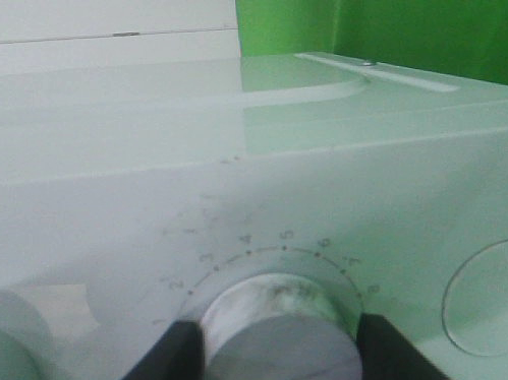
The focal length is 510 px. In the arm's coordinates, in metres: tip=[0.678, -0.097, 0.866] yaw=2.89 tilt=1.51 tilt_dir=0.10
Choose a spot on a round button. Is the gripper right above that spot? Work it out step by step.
Round button: pixel (503, 295)
Where the gripper would land: (269, 357)
Offset right in the image ≈ -0.014 m, after correcting for the viewing angle (in raw pixels, the point is right of the landing spot)
Offset up in the image ≈ 0.002 m
Image right, in the arm's axes = (cos(yaw), sin(yaw)) = (cos(2.89), sin(2.89)) = (-0.969, 0.249)
Image up, in the arm's axes = (-sin(yaw), cos(yaw)) = (-0.249, -0.969)
Move = offset right * image right + offset up * image up = -0.014 * (-0.969, 0.249) + 0.002 * (-0.249, -0.969) = (0.013, -0.005) m
Goal = tip + move = (0.678, -0.097) + (0.013, -0.005) = (0.691, -0.102) m
Length of the move = sqrt(0.013^2 + (-0.005)^2) = 0.014 m
Lined up (within 0.02 m)? 0.014 < 0.02, so yes
